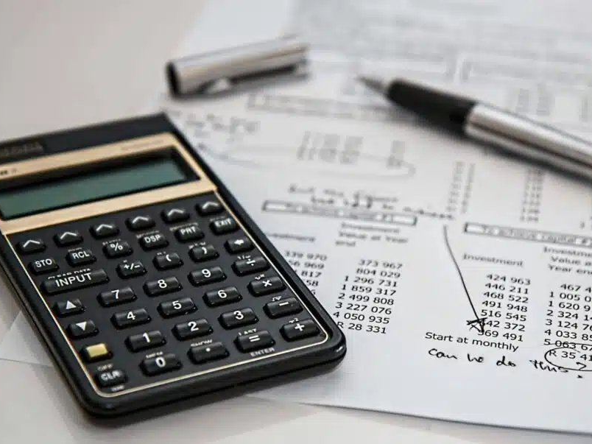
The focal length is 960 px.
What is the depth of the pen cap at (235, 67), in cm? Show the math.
Edges: (166, 80), (308, 48)
True size ≈ 9.5 cm
Size in the image = √((308 − 166)² + (80 − 48)²) = 146 px
Depth = focal length × true size / size in the image = 960 × 9.5 / 146 = 62.5 cm
